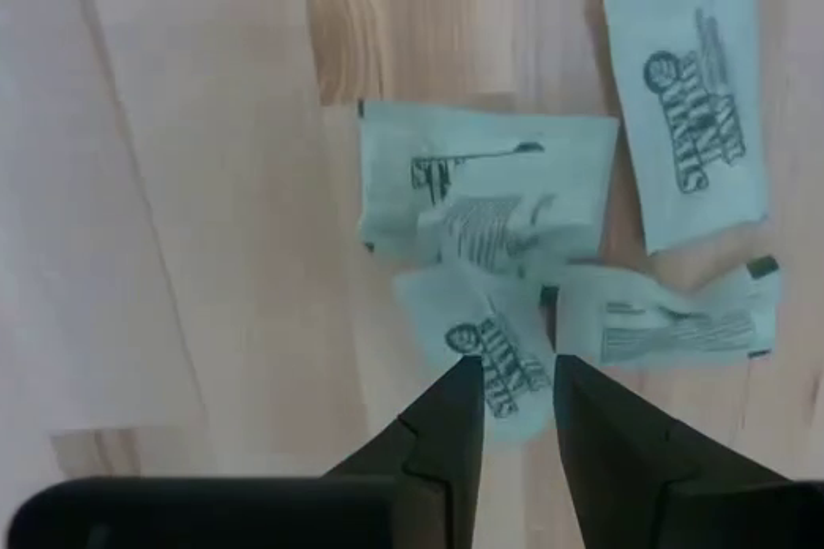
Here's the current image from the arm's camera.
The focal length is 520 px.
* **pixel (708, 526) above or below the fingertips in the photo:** below
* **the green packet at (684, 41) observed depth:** 0.114 metres
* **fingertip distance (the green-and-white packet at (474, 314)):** 0.023 metres
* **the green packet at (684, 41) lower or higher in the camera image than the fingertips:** higher
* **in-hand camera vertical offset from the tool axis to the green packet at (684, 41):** 0.067 metres up
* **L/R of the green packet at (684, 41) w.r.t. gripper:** right
